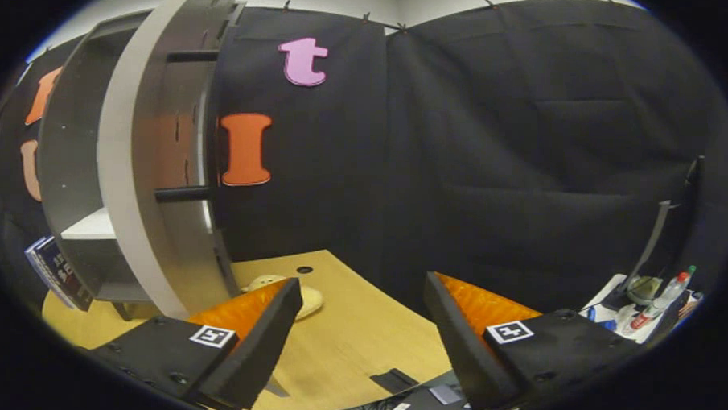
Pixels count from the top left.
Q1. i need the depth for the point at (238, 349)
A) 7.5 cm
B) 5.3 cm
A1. A) 7.5 cm

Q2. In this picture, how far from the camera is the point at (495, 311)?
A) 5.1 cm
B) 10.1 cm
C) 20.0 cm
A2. B) 10.1 cm

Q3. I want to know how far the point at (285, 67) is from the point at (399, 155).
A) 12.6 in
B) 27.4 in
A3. B) 27.4 in

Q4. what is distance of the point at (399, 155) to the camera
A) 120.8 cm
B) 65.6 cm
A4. A) 120.8 cm

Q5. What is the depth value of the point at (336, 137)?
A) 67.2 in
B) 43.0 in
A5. B) 43.0 in

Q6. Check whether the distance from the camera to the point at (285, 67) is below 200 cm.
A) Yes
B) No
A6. A) Yes

